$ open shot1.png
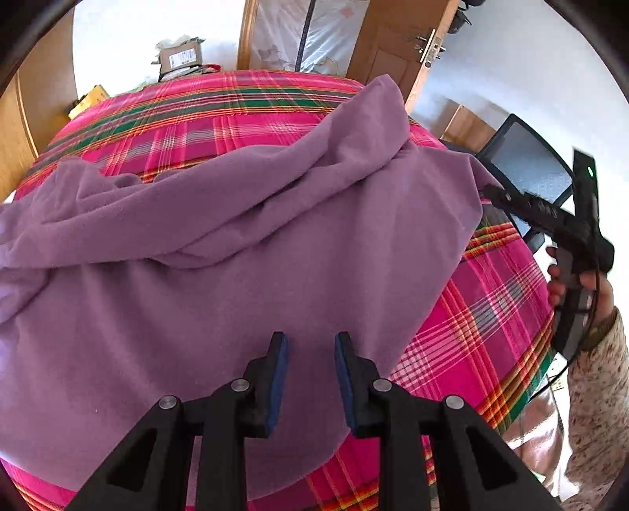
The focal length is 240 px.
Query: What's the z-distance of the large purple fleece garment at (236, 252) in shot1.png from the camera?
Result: approximately 13.9 centimeters
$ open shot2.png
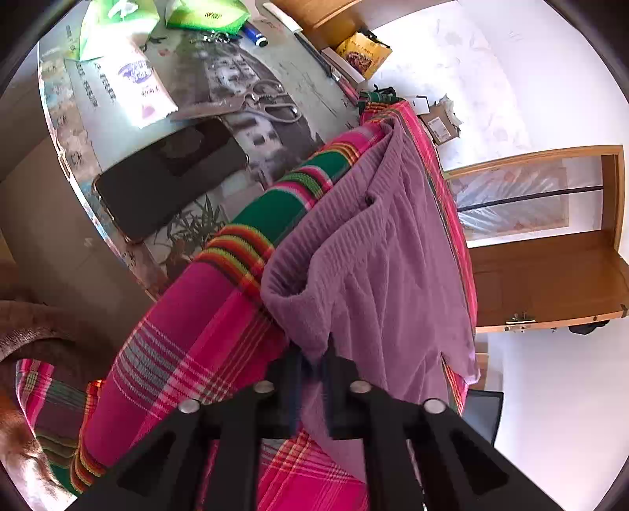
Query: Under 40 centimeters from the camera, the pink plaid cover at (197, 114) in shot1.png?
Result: yes
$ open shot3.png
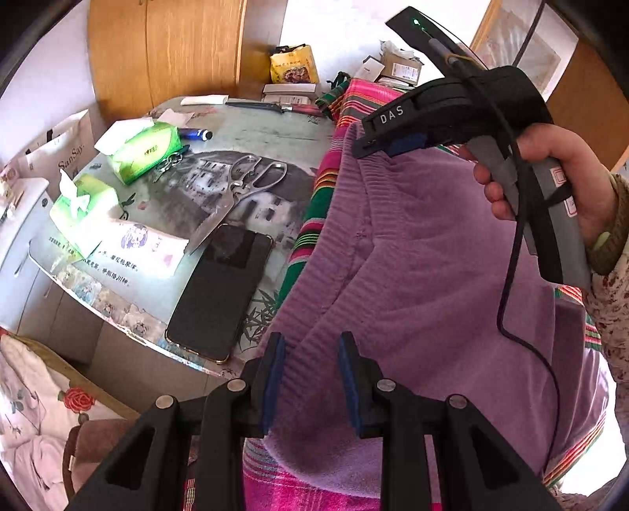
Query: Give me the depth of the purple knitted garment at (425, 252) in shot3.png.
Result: approximately 16.8 centimeters
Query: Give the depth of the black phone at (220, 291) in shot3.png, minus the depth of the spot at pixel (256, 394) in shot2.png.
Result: 18.4 centimeters
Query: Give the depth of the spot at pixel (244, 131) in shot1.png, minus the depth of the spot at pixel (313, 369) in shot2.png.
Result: 12.8 centimeters
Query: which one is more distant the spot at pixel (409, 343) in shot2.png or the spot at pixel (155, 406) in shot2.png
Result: the spot at pixel (409, 343) in shot2.png
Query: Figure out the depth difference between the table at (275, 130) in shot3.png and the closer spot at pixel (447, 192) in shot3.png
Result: approximately 22.9 centimeters
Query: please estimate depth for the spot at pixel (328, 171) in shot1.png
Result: approximately 16.6 centimeters
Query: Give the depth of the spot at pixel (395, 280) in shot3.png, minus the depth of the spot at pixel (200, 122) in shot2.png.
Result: -5.7 centimeters
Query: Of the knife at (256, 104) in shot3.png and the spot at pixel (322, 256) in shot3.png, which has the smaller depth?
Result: the spot at pixel (322, 256) in shot3.png
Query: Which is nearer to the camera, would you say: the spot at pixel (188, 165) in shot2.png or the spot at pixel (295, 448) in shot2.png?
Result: the spot at pixel (295, 448) in shot2.png
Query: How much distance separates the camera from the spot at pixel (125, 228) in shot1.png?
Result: approximately 9.1 centimeters
